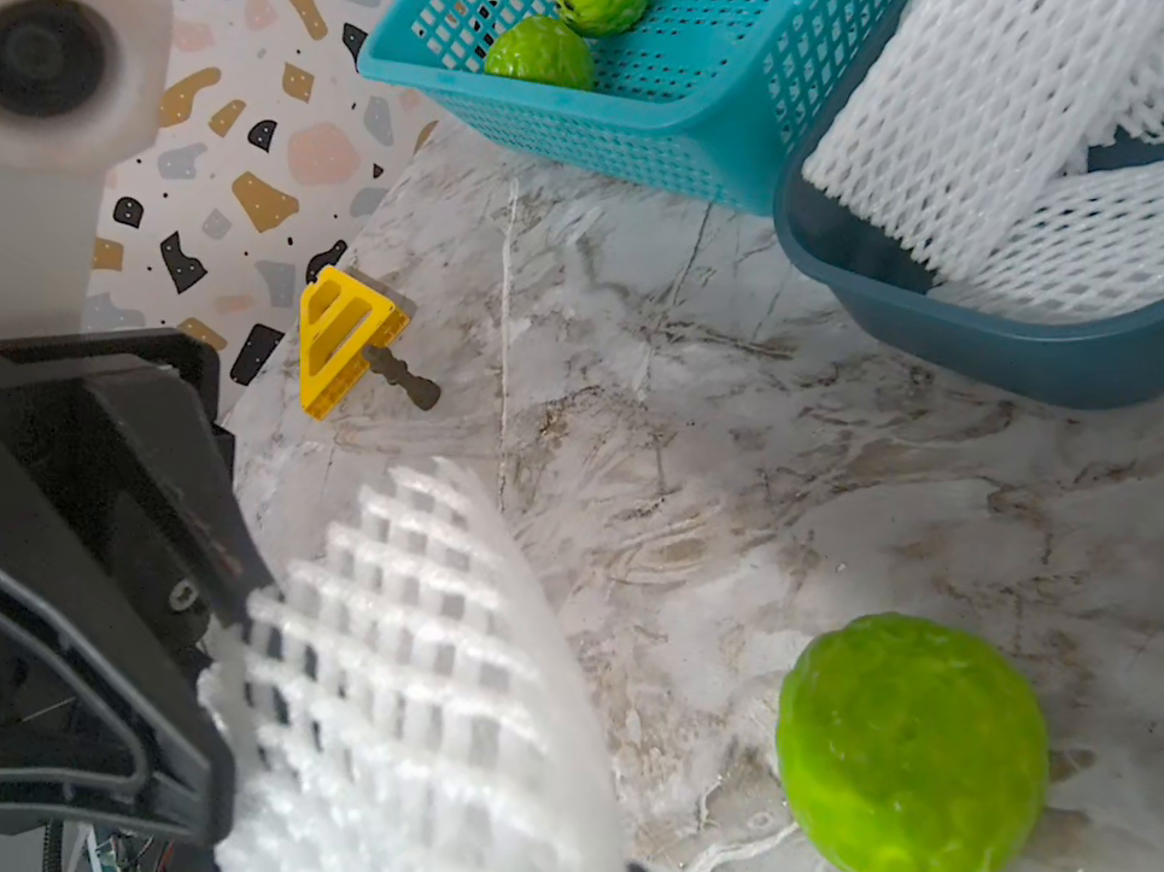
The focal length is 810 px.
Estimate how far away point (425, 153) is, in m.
0.67
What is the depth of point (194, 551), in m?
0.14
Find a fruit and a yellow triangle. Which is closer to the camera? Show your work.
Fruit: pixel (911, 721), depth ≈ 21.1 cm
Yellow triangle: pixel (347, 320), depth ≈ 60.4 cm
Compare the depths: 21.1 < 60.4
Closer: fruit
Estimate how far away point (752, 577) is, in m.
0.33
